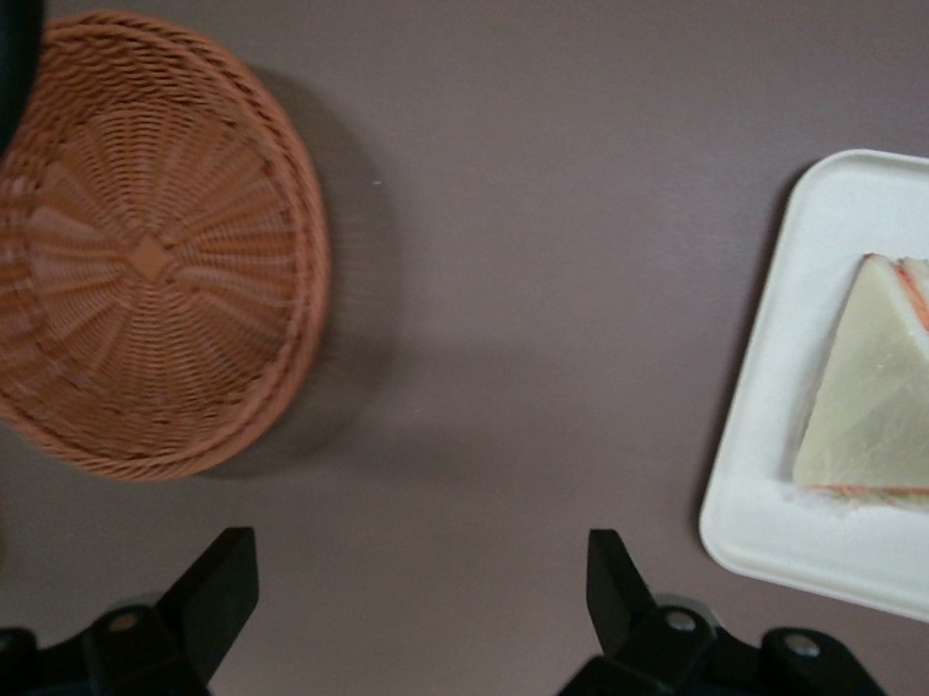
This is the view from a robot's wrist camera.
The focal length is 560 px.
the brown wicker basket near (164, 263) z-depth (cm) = 39.1
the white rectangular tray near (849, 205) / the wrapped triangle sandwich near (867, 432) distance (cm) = 13.3
